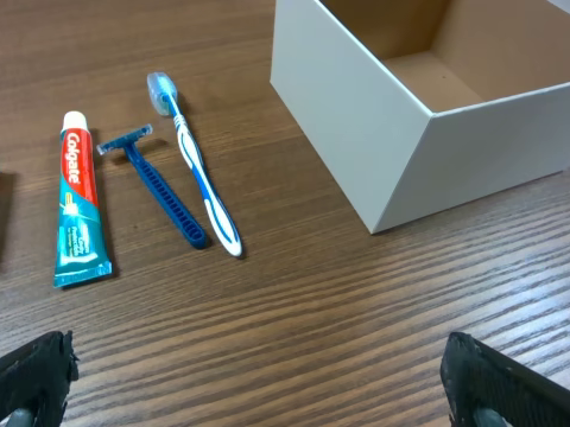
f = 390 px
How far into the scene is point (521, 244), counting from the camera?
27.3 cm
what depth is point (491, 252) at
26.7 cm
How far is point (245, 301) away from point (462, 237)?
15.6 cm
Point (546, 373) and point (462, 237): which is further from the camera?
point (462, 237)
